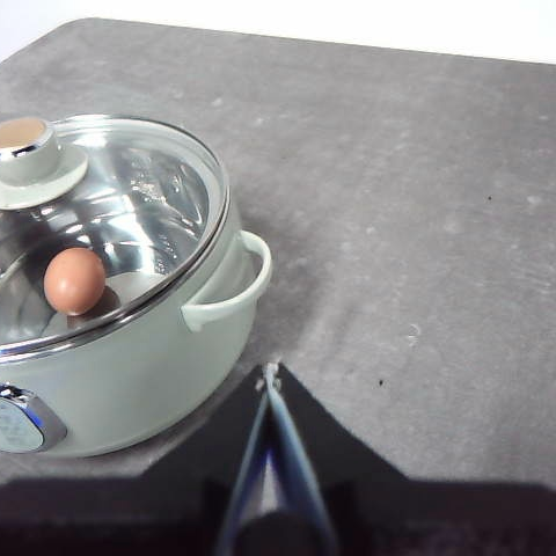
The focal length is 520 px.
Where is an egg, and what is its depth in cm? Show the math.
Location: (77, 282)
Edge pixels: (74, 247), (74, 315)
Size in the image = 315 - 247 = 68 px
Actual size ≈ 5.1 cm
Distance from the camera = focal length × actual size / size in the image = 520 × 5.1 / 68 = 39.0 cm
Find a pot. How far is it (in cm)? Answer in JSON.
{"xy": [123, 371], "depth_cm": 30.3}
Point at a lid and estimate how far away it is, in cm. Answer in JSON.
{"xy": [123, 197], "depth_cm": 43.6}
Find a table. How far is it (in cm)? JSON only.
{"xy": [492, 232], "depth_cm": 47.9}
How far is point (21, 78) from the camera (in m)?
0.821
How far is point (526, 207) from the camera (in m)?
0.495
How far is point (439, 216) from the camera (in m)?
0.502
